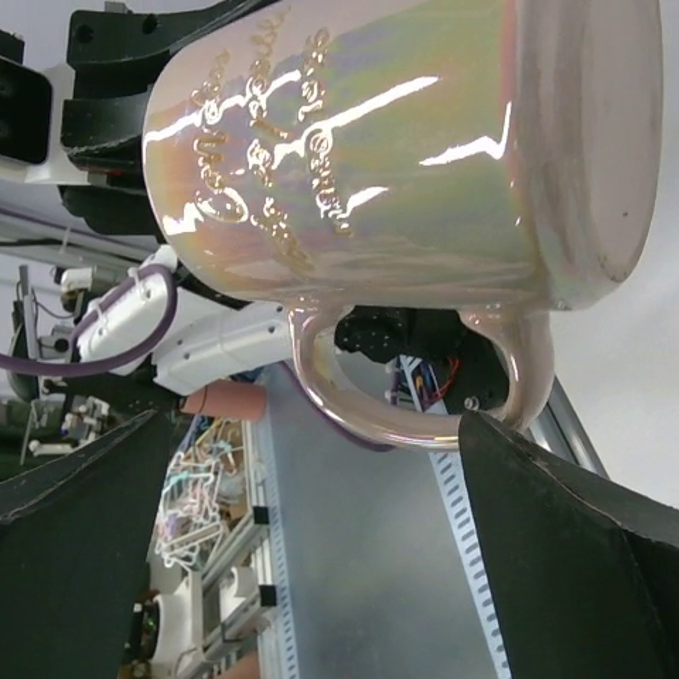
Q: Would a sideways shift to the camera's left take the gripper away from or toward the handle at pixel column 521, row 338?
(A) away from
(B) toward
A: (A) away from
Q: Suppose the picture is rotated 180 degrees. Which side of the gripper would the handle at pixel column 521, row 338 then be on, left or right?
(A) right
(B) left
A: (B) left
